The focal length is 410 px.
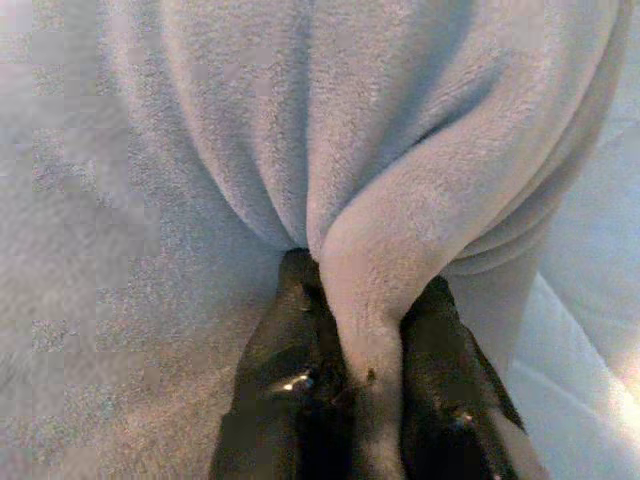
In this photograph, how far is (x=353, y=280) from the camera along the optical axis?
0.07 metres

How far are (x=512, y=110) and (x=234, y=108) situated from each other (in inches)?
1.80

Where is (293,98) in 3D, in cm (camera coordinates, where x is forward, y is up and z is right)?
(6.8, 2.3, -0.4)

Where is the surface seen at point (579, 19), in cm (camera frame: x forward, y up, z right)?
(6.2, 3.4, 4.0)

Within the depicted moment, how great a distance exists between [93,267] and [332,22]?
64mm

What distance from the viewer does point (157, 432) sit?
83 millimetres

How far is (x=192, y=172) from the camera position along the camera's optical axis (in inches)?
3.21

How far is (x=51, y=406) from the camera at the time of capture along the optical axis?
80 millimetres

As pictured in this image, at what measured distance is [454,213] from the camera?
2.53 inches

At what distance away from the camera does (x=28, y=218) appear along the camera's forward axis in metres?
0.08

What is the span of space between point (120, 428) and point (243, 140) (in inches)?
2.49

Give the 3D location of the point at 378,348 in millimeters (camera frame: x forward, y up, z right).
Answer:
(63, -17, 9)

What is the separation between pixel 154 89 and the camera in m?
0.07

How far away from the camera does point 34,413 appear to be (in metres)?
0.08

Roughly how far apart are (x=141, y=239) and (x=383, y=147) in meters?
0.05

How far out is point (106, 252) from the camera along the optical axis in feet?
0.27

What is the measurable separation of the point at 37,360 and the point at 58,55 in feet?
0.19

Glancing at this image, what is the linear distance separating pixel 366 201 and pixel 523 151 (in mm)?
26
